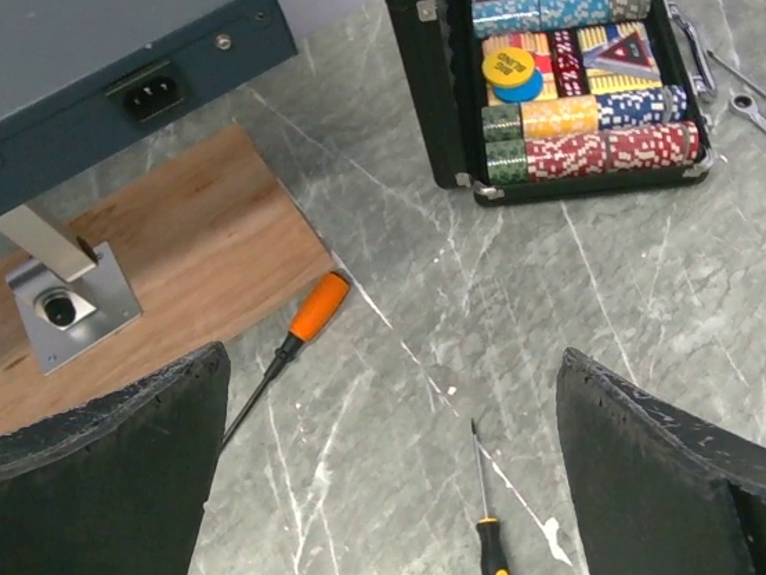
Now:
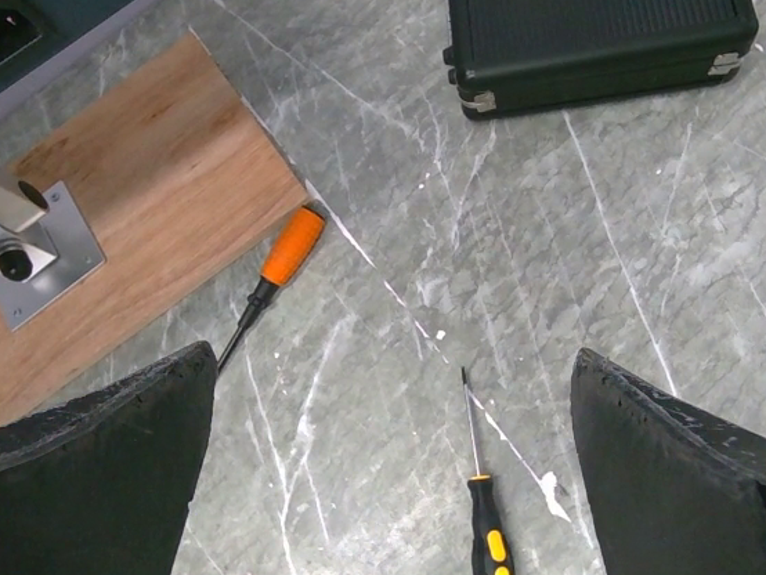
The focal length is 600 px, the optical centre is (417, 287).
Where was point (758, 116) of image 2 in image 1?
[726, 213]
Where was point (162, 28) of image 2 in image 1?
[208, 118]
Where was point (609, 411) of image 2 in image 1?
on the gripper
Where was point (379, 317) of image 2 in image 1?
[395, 373]
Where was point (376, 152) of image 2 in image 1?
[396, 230]
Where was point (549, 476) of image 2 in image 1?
[552, 521]
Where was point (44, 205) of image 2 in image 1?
[95, 259]
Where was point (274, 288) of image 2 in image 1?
[299, 343]
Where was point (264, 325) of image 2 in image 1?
[288, 378]
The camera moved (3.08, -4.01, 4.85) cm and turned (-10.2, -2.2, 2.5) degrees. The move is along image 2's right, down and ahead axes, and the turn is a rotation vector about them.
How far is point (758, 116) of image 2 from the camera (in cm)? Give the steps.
Same point in image 1: (726, 213)
Lens distortion: small
With the camera's turn undone = (726, 213) rotated by (10.2, 2.2, -2.5) degrees = (763, 83)
Parallax in y = 83 - 116 = -33 px
Pixels from centre = 83 - 287 = -204 px
Depth = (focal length * move down - pixels from centre * move ahead) / parallax = (600 * (-4.01) - (-204) * 4.85) / (-33) = (-2406 - (-989.4)) / (-33) = -1416.6 / (-33) = 42.9 cm
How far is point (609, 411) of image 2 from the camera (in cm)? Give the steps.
Same point in image 1: it moves with the camera, so can't triangulate
Depth ≈ 11.8 cm
